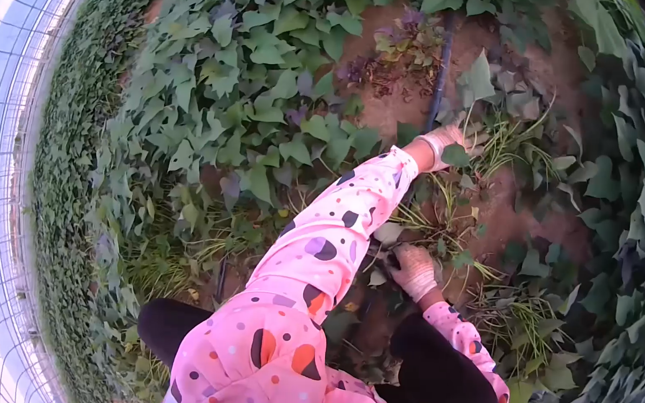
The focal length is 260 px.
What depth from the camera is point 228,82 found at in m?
0.507

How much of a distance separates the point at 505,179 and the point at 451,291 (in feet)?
1.029

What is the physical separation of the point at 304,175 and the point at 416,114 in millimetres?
331

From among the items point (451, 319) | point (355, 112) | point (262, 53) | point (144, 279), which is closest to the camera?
point (451, 319)

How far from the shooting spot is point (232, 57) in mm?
506

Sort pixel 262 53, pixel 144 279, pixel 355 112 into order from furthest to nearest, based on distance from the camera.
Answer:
pixel 144 279
pixel 355 112
pixel 262 53

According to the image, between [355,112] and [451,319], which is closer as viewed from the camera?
[451,319]

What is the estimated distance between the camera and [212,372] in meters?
0.125

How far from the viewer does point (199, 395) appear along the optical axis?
0.372 feet

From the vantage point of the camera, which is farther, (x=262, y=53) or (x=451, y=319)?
(x=262, y=53)

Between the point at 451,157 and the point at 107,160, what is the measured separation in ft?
3.715

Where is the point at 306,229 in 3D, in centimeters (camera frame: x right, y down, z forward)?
(-1.7, 3.0, 27.3)

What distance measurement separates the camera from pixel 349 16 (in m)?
0.511

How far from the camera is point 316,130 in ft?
1.669

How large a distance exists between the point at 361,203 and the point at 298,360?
0.657 ft

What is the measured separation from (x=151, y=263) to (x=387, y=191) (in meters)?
0.779

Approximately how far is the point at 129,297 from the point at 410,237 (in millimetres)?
844

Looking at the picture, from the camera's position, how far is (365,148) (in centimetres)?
46.3

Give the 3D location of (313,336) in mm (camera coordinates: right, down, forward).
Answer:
(-6, 107, 185)

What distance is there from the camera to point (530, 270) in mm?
407

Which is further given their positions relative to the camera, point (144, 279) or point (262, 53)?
point (144, 279)

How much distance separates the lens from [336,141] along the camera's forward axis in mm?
491

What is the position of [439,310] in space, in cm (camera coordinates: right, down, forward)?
(24.1, 21.6, 44.9)
